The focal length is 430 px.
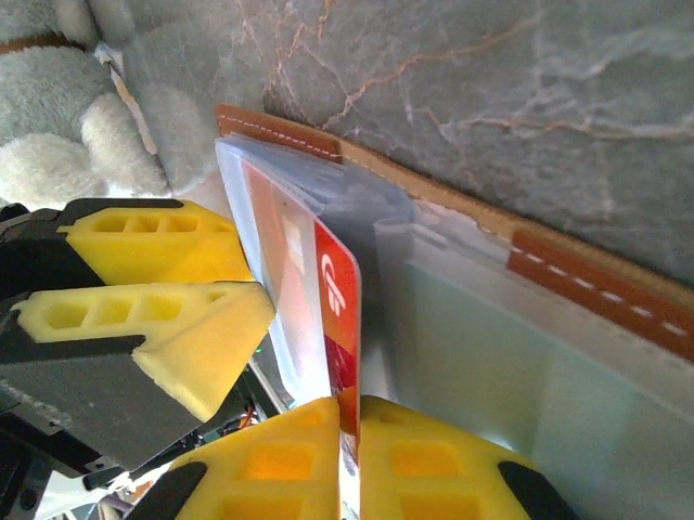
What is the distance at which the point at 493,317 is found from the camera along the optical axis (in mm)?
62

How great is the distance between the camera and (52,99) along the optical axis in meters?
0.311

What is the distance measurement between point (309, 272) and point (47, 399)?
3.11 inches

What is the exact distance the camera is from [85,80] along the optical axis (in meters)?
0.323

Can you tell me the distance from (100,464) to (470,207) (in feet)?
0.485

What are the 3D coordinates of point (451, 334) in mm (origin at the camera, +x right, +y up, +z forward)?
(17, -13, 72)

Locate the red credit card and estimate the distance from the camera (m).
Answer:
(338,303), 0.076 m

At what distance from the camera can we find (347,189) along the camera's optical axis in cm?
7.8

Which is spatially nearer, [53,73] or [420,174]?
[420,174]

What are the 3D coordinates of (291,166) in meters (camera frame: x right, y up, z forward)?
(-0.013, 0.019, 0.090)

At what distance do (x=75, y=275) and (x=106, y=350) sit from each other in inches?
2.12

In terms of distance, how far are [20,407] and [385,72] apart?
128 mm

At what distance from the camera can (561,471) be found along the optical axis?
61 millimetres

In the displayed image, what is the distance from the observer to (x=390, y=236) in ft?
0.241

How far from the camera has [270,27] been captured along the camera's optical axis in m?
0.091

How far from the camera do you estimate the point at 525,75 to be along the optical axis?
46mm

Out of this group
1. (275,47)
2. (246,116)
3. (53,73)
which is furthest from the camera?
(53,73)

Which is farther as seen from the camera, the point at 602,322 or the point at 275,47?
the point at 275,47
